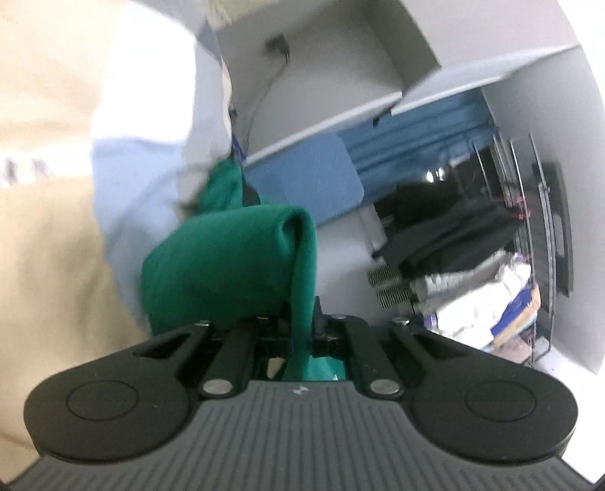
Range to the blue padded board at pixel (x=303, y=178)?
(1) 1.224 m (2) 2.548 m (3) 5.302 m (4) 0.588 m
1
Looking at this photo, what's the depth of the spot at (x=447, y=277)?
(1) 1.519 m (2) 2.146 m
1
Which of the spot at (x=260, y=87) and the spot at (x=456, y=89) is at the front, depth-wise?
(1) the spot at (x=260, y=87) (2) the spot at (x=456, y=89)
1
Need depth of the spot at (x=456, y=229) from the camera.
(1) 3.716 m (2) 1.249 m (3) 2.155 m (4) 6.410 m
2
Quick one: the spot at (x=227, y=187) or the spot at (x=280, y=124), which is farther out from the camera?
(1) the spot at (x=227, y=187) (2) the spot at (x=280, y=124)
2
What distance is the spot at (x=274, y=330) from the camera at?
(1) 0.182 m (2) 0.100 m (3) 0.055 m (4) 0.031 m
2
